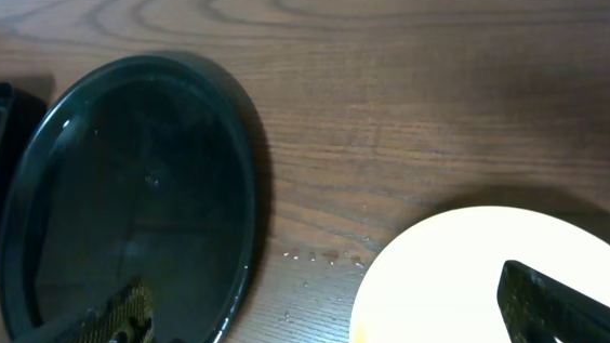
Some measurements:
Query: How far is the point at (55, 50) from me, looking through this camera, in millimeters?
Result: Roughly 505 mm
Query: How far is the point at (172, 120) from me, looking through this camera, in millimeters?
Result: Roughly 380 mm
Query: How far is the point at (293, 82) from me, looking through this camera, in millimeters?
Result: Roughly 332 mm
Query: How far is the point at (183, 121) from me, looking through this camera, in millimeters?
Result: Roughly 373 mm
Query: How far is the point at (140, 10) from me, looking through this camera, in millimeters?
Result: Roughly 445 mm
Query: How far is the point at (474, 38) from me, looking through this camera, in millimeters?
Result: Roughly 272 mm
